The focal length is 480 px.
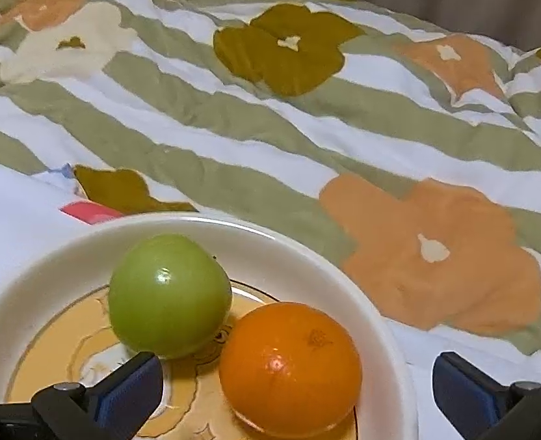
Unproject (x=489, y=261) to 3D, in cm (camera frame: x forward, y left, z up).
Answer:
(51.4, -25.0, -4.6)

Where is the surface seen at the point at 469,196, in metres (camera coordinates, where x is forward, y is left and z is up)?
(0.590, -0.256, 0.033)

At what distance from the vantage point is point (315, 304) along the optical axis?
23.4 cm

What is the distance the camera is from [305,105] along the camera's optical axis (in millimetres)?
715

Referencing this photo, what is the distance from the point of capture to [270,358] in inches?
7.15

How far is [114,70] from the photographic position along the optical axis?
73.1 cm

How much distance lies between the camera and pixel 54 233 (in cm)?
27.9

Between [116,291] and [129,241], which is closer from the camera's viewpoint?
[116,291]

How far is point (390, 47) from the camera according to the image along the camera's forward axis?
739 millimetres

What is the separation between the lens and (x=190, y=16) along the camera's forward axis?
0.87 m

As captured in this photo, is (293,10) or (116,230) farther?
(293,10)

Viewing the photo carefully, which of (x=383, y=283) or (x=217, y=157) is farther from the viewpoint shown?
(x=217, y=157)

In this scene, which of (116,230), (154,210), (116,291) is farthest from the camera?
(154,210)

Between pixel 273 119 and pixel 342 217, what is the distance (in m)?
0.21

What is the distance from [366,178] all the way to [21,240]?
0.45 metres

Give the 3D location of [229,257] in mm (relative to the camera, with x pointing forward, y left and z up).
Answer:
(249, 21, -19)

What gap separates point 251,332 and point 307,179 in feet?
1.36

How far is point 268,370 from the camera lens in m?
0.18

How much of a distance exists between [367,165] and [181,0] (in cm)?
68.0

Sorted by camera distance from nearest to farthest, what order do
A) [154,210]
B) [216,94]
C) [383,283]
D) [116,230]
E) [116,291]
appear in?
[116,291], [116,230], [383,283], [154,210], [216,94]

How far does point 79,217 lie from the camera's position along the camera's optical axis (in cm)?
29.9

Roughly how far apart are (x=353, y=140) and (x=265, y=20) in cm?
37.3
